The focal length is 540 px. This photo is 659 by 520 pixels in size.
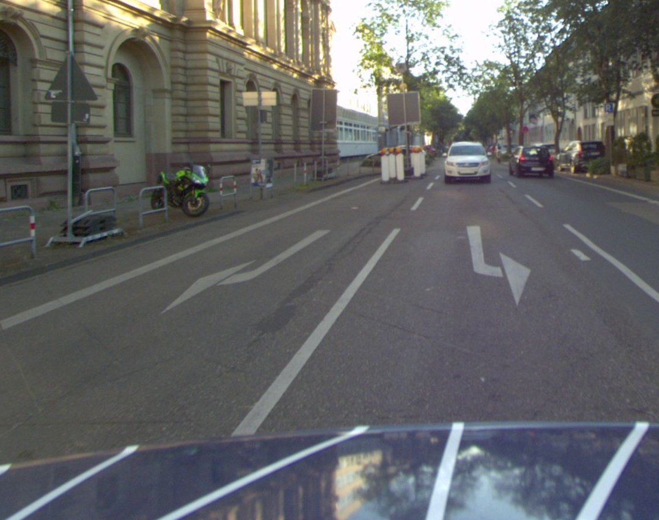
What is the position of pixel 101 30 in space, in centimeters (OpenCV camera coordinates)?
(-599, -626, 1564)

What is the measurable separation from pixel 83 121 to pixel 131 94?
9802mm

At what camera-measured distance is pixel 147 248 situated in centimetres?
1063

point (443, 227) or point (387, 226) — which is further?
point (387, 226)

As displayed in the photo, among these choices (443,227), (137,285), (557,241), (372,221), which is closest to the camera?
(137,285)

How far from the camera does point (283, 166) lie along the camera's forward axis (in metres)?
27.8

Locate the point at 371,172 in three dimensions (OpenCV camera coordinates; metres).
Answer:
(2.63, -5.14, 32.36)

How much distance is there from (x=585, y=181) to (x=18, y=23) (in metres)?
19.3

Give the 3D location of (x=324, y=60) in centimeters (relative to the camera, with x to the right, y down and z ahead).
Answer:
(-33, -1280, 3463)

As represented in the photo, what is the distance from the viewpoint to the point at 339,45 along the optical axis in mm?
43161

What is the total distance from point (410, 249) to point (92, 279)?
14.3 ft

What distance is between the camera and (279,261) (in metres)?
8.71

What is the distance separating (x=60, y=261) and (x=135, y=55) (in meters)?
11.0

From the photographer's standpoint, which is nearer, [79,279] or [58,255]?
[79,279]

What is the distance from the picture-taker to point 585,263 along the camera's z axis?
688 cm

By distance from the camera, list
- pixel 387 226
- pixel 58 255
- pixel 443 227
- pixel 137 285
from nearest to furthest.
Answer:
pixel 137 285 → pixel 58 255 → pixel 443 227 → pixel 387 226

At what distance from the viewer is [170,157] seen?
19.6 meters

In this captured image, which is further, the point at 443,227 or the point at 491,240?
the point at 443,227

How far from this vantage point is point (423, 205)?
48.2 ft

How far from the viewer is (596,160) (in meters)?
23.5

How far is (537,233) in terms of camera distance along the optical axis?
941 centimetres

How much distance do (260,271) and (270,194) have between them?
11910 millimetres

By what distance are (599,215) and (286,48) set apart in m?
23.4
